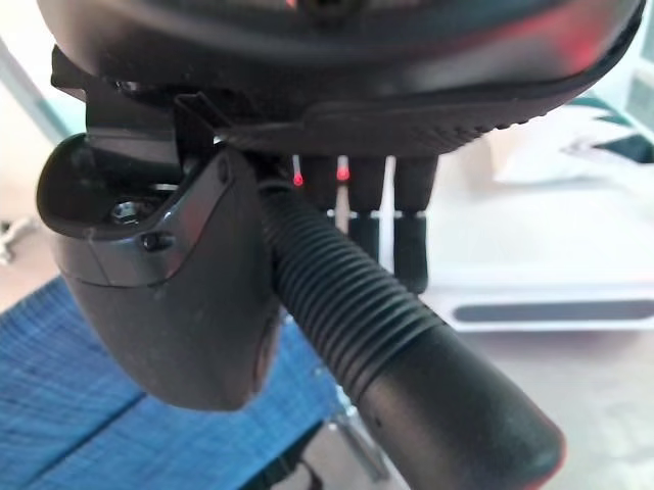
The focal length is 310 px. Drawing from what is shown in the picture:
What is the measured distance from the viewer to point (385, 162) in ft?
0.331

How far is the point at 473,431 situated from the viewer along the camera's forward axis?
5.0cm

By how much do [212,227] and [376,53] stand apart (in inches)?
1.63

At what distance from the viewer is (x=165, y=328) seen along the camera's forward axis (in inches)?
2.56

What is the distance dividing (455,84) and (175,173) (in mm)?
52

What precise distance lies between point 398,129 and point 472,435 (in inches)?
2.27

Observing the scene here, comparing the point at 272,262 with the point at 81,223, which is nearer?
the point at 81,223

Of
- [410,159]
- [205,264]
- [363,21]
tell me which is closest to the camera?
[363,21]

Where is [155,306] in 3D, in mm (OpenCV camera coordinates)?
(-34, 10, 62)

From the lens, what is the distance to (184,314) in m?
0.065

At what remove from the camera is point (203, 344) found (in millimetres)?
70

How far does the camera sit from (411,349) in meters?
0.056

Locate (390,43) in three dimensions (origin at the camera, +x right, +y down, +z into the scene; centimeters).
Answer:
(0.9, -3.0, 4.4)

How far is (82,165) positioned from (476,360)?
3.34 inches

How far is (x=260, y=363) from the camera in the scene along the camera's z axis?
83 millimetres

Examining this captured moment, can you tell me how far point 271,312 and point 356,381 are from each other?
0.032m

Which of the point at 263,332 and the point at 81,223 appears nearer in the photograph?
the point at 81,223

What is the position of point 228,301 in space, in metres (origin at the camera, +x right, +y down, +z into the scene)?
(-0.022, 0.010, 0.070)

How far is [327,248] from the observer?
2.95 inches

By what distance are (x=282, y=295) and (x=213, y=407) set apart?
36 millimetres

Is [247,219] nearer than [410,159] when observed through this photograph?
Yes

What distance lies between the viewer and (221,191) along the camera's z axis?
61mm

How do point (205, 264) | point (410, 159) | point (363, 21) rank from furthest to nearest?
point (410, 159)
point (205, 264)
point (363, 21)
